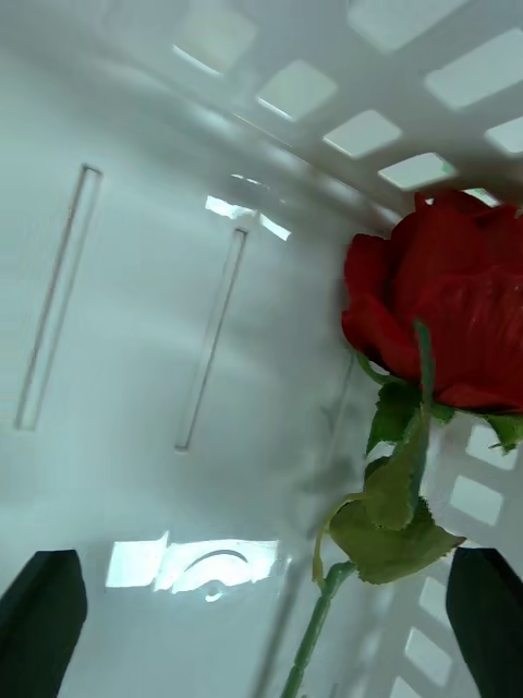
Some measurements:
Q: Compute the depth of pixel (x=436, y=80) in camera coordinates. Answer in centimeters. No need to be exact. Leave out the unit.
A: 10
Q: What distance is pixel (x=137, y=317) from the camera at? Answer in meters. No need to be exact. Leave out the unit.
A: 0.13
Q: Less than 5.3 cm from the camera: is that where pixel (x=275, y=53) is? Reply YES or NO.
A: NO
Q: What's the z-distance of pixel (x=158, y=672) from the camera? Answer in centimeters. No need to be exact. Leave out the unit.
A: 15
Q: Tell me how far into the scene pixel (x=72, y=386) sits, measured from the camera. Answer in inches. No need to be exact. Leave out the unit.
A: 5
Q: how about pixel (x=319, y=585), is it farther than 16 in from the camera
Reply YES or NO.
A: NO
